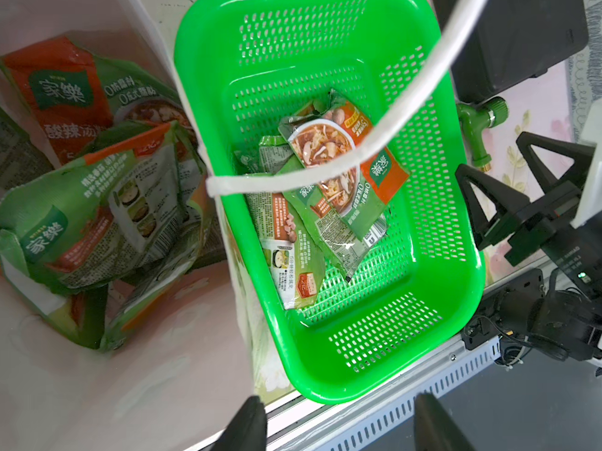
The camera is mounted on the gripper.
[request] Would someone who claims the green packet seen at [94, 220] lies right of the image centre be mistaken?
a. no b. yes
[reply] b
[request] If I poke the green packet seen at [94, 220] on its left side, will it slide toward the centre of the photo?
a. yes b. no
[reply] a
